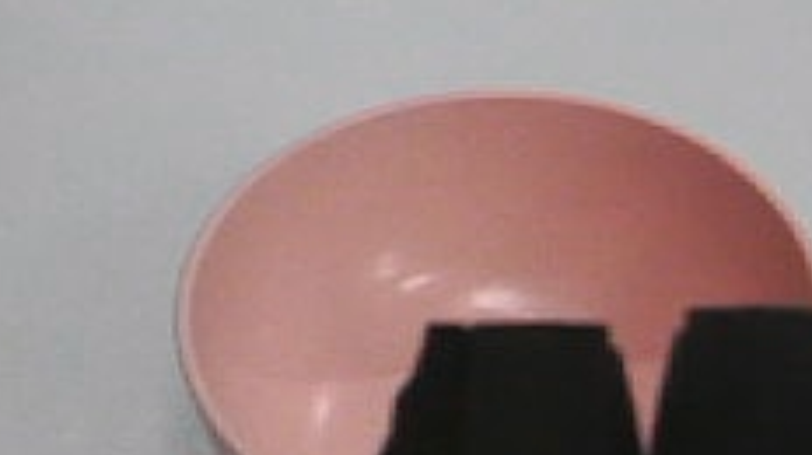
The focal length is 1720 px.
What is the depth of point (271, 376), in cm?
37.2
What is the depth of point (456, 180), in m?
0.410
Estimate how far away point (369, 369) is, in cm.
38.5
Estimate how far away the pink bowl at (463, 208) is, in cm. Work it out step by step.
Actual size ≈ 13.5 cm
Edge pixels: (188, 372), (760, 186)
Apparent size = √((760 - 188)² + (372 - 186)²) = 601 px
Depth = focal length × actual size / apparent size = 1720 × 13.5 / 601 = 38.6 cm
